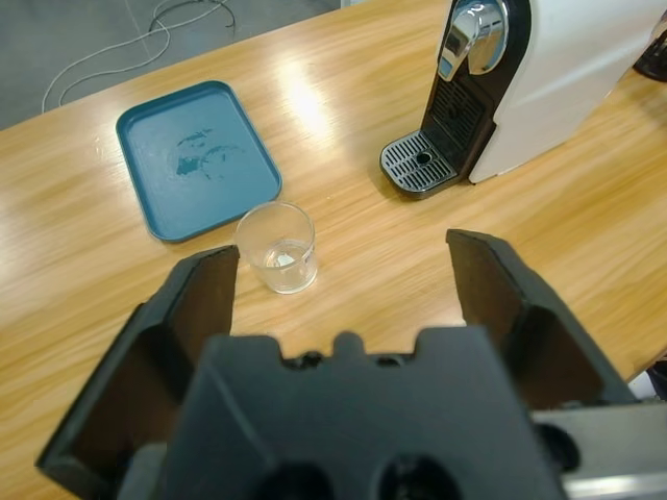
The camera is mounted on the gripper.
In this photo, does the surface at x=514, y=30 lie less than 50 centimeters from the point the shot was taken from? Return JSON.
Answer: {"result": true}
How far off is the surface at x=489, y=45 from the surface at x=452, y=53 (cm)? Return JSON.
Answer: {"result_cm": 2.9}
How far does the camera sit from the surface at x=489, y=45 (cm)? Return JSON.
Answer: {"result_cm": 25.2}
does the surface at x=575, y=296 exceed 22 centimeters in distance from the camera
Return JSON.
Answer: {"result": true}
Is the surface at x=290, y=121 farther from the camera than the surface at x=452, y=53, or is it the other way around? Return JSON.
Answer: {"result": "surface at x=290, y=121"}
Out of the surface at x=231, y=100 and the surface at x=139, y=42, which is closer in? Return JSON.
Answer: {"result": "surface at x=231, y=100"}
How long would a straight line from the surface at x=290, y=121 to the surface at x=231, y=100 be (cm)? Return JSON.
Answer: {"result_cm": 9.5}
